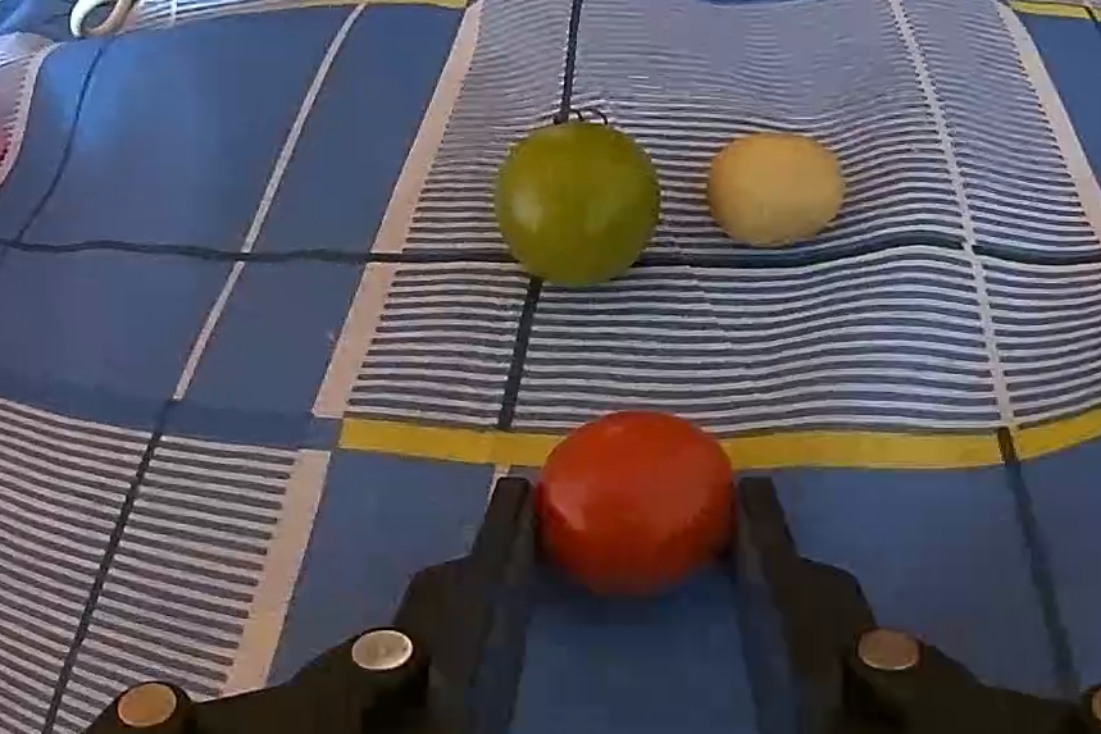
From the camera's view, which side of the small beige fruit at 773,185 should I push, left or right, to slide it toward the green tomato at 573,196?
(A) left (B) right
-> B
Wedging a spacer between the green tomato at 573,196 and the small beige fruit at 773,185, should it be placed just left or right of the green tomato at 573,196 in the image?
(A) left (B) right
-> B
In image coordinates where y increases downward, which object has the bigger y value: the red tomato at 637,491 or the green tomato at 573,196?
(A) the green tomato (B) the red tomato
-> B
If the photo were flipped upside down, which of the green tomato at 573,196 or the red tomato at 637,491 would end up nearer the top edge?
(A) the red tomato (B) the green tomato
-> A
